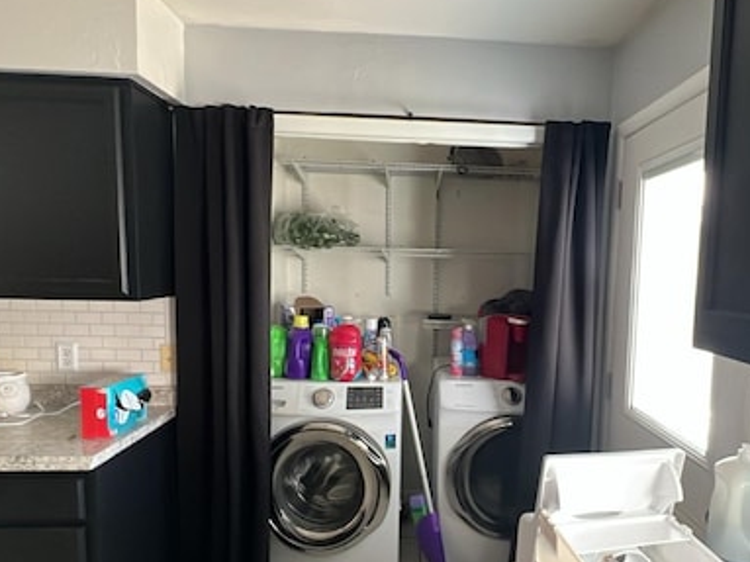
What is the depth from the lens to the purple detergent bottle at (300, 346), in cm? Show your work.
Edges: (301, 314), (297, 379)
Physical size across the line of sight ≈ 29.9 cm
Apparent size = √((301 - 297)² + (379 - 314)²) = 65 px
Focal length ≈ 520 px
Depth = focal length · physical size / apparent size = 520 · 29.9 / 65 = 239.2 cm
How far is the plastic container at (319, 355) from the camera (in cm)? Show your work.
Edges: (322, 323), (319, 381)
Physical size across the line of sight ≈ 26.4 cm
Apparent size = √((322 - 319)² + (381 - 323)²) = 58 px
Depth = focal length · physical size / apparent size = 520 · 26.4 / 58 = 236.7 cm
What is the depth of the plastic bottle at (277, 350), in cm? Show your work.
Edges: (278, 323), (278, 378)
Physical size across the line of sight ≈ 25.3 cm
Apparent size = 378 - 323 = 55 px
Depth = focal length · physical size / apparent size = 520 · 25.3 / 55 = 239.2 cm
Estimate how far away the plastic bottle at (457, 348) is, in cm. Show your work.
Edges: (456, 326), (456, 376)
Physical size across the line of sight ≈ 24.4 cm
Apparent size = 376 - 326 = 50 px
Depth = focal length · physical size / apparent size = 520 · 24.4 / 50 = 253.8 cm
